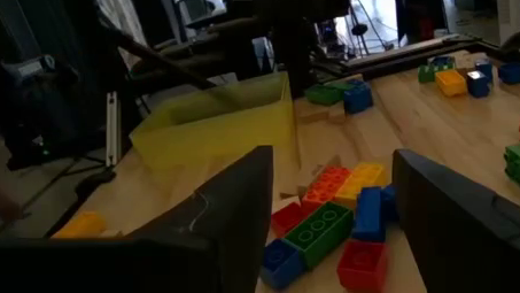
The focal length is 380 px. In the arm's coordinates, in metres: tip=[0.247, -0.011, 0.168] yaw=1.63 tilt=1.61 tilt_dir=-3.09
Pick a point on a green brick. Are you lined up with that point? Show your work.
Green brick: at (319, 233)
Spot straight below the gripper: below the image
Error right in the image ≈ -0.038 m
Error up in the image ≈ 0.178 m
Image right, in the arm's axes = (cos(yaw), sin(yaw)) = (cos(1.63), sin(1.63)) = (-0.059, 0.998)
Image up, in the arm's axes = (-sin(yaw), cos(yaw)) = (-0.998, -0.059)
Move = error right · image right + error up · image up = -0.038 · (-0.059, 0.998) + 0.178 · (-0.998, -0.059) = (-0.175, -0.048) m
Target = tip + move = (0.247, -0.011) + (-0.175, -0.048) = (0.072, -0.059) m
Length of the move = √((-0.175)² + (-0.048)²) = 0.181 m
Lined up (within 0.02 m)? 0.181 ≥ 0.02, so no
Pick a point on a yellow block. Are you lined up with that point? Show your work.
Yellow block: at (369, 174)
Spot straight below the gripper: below the image
Error right in the image ≈ 0.020 m
Error up in the image ≈ 0.259 m
Image right, in the arm's axes = (cos(yaw), sin(yaw)) = (cos(1.63), sin(1.63)) = (-0.059, 0.998)
Image up, in the arm's axes = (-sin(yaw), cos(yaw)) = (-0.998, -0.059)
Move = error right · image right + error up · image up = 0.020 · (-0.059, 0.998) + 0.259 · (-0.998, -0.059) = (-0.260, 0.005) m
Target = tip + move = (0.247, -0.011) + (-0.260, 0.005) = (-0.013, -0.006) m
Length of the move = √((-0.260)² + 0.005²) = 0.260 m
Lined up (within 0.02 m)? 0.260 ≥ 0.02, so no
